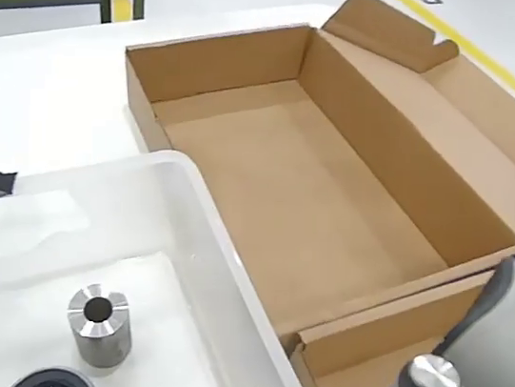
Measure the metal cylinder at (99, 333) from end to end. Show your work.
Real size ≈ 5.7 cm
Edges: (96, 284), (102, 367)
Size in pixels = sqrt((102 - 96)^2 + (367 - 284)^2) = 83 px
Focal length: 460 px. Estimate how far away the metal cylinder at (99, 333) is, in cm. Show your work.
Distance = focal length * real size / size in pixels = 460 * 5.7 / 83 = 31.6 cm
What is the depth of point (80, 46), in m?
0.550
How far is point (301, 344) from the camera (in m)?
0.264
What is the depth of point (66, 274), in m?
0.354
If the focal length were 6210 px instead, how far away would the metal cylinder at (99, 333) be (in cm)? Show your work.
Distance = focal length * real size / size in pixels = 6210 * 5.7 / 83 = 426.5 cm
